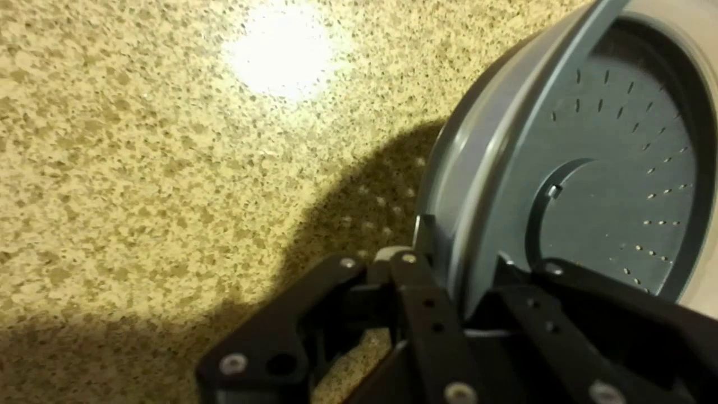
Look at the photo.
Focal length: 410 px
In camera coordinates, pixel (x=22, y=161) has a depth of 9 inches.
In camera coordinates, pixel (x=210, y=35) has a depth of 10 inches.
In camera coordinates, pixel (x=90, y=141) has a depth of 9 inches.
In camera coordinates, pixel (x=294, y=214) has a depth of 11 inches.
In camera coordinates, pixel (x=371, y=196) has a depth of 12 inches.
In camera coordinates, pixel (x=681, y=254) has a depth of 9 inches.
